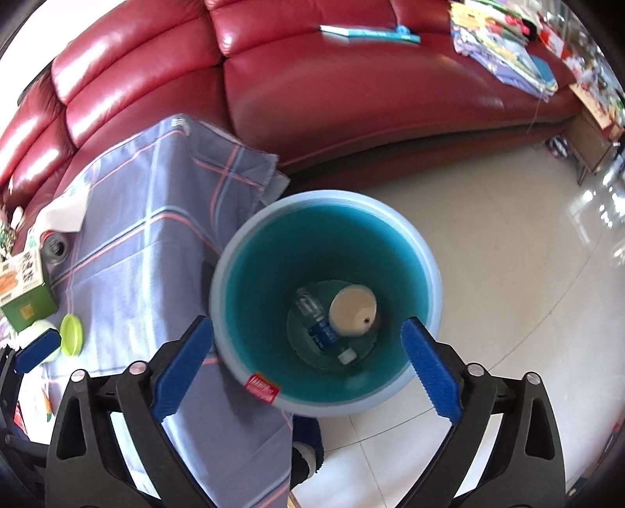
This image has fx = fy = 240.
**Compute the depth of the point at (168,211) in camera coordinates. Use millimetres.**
223

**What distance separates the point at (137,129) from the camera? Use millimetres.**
447

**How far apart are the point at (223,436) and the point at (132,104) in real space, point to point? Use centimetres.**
96.9

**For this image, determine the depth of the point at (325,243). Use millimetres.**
335

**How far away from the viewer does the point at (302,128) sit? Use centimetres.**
38.4

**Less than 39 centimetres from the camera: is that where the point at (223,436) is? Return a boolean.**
true

